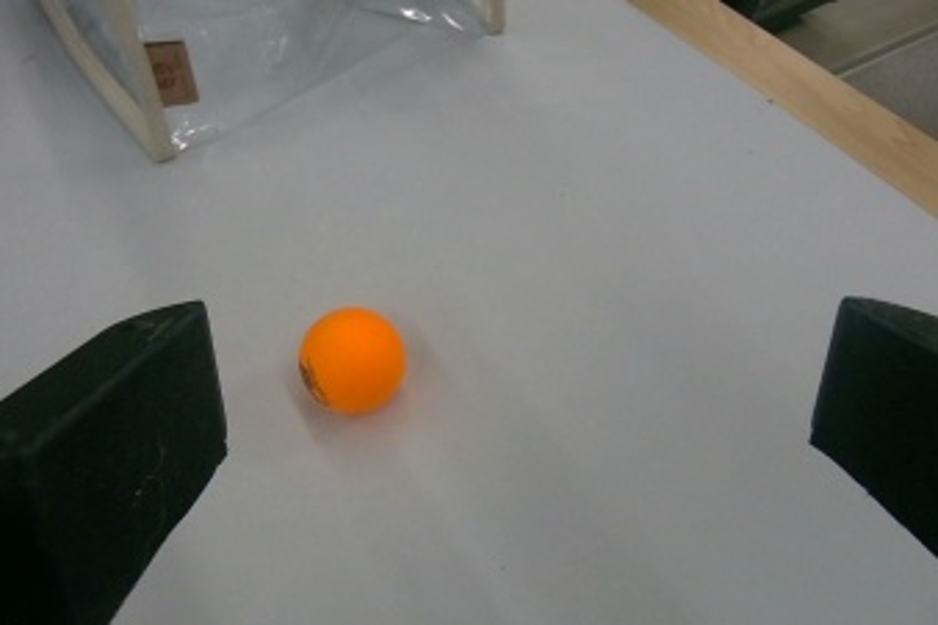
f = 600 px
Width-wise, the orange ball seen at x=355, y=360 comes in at 1.5 inches.
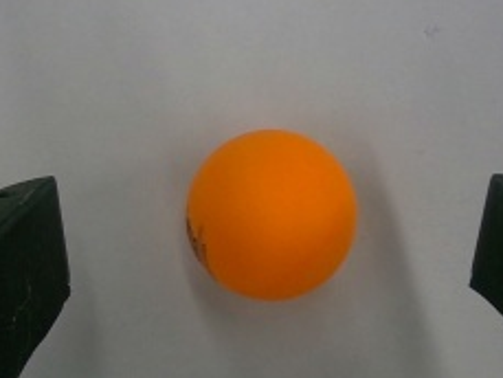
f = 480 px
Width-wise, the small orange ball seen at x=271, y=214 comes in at 1.5 inches.
